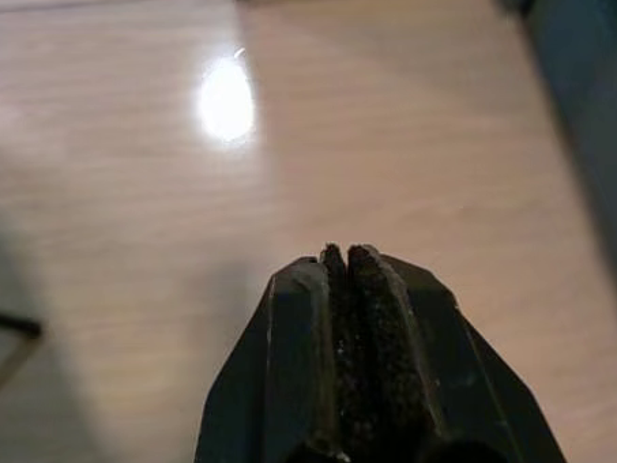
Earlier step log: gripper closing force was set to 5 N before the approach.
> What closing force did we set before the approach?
The closing force was set to 5 N.
> Distance, the pale wood floor at x=304, y=150 to the surface at x=157, y=217? No need to be exact. Don't use digits.
twenty-five centimetres
> Estimate the camera's range to the pale wood floor at x=304, y=150. No need to be exact. Don't use digits.
eighty-seven centimetres
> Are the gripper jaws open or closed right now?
The jaws are closed, or very nearly so, with their tips together.
> What distance separates the surface at x=160, y=147 from the camera? No need to be exact. Don't use digits.
eighty-seven centimetres
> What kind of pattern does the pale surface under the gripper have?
Faint wood grain
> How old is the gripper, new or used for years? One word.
Unknown
